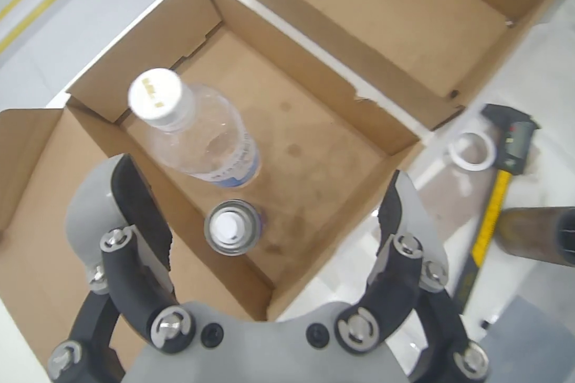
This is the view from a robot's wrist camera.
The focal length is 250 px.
(1) Quick one: depth of the small spray can seen at [231, 228]?
a. 93 millimeters
b. 185 millimeters
c. 368 millimeters
d. 47 millimeters
Solution: b.
(2) Check whether the small spray can seen at [231, 228] measures more than 90 millimeters from side to side.
a. Yes
b. No
Solution: b.
